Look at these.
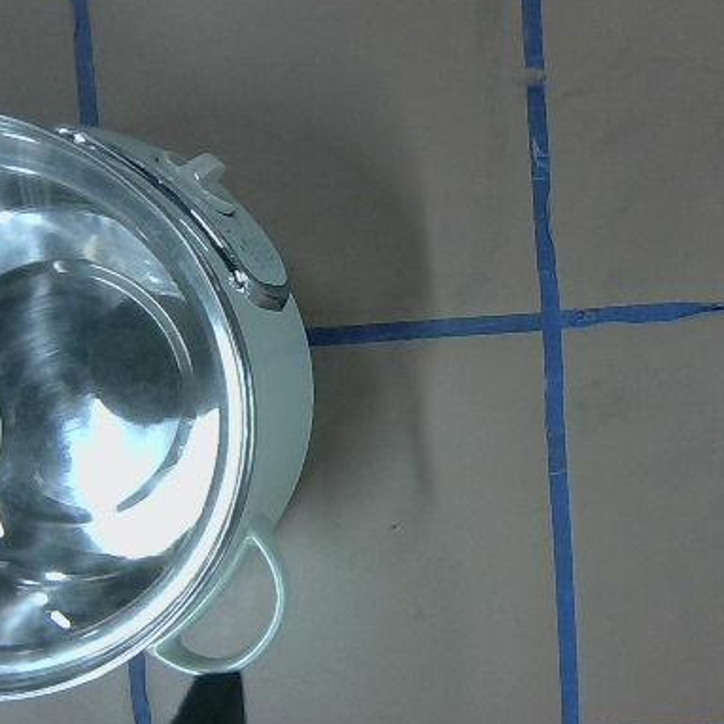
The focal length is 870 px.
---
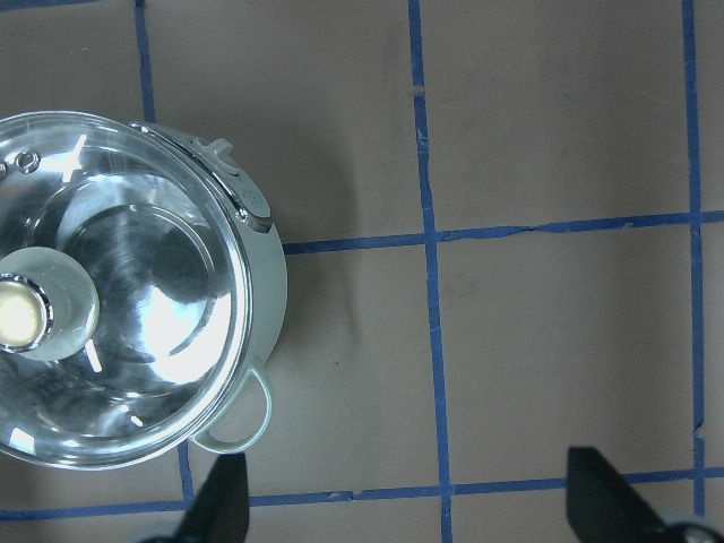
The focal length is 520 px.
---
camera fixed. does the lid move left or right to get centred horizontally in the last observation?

Right.

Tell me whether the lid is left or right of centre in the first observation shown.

Left.

